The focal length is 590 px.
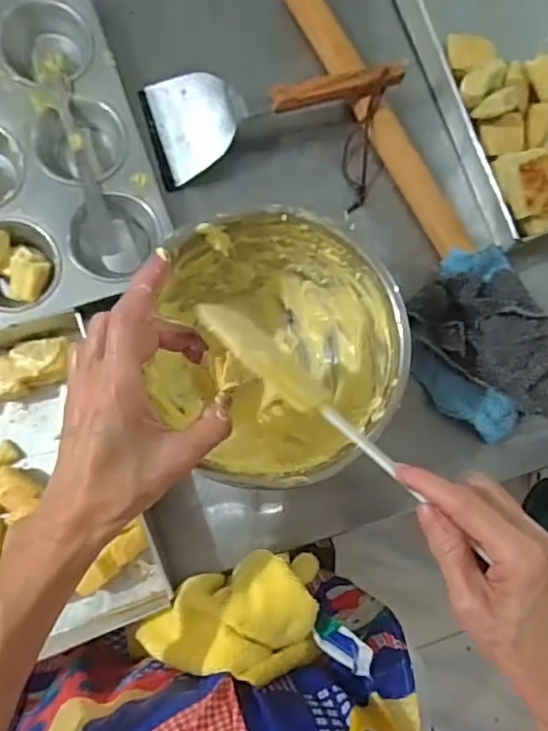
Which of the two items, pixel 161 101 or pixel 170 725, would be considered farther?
pixel 161 101

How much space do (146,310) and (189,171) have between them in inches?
9.97

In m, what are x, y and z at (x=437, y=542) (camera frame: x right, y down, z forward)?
(0.088, 0.096, 0.301)

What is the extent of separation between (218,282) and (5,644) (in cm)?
29.5

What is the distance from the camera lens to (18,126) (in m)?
0.512

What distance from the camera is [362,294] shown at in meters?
0.455

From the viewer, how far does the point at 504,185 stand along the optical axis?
0.502 metres

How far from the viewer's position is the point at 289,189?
0.549 meters

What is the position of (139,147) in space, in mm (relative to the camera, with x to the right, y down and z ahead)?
(-107, -175, 518)

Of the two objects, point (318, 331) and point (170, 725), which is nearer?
point (170, 725)

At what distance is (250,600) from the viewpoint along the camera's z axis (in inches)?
15.09

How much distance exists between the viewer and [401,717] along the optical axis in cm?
35.0

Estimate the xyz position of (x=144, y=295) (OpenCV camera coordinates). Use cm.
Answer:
(-6.4, -3.4, 31.2)

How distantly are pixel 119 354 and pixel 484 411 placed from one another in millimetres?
318

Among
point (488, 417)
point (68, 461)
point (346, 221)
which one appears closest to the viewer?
point (68, 461)

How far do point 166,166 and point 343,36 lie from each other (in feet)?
0.646

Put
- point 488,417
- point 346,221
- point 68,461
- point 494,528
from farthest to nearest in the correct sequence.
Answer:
point 346,221, point 488,417, point 68,461, point 494,528

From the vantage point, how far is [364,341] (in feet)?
1.553

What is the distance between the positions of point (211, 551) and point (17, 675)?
0.692 ft

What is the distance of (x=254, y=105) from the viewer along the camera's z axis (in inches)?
21.93

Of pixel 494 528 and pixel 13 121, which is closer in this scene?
pixel 494 528

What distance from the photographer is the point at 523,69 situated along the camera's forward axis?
0.543 m

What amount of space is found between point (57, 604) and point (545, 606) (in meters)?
0.245
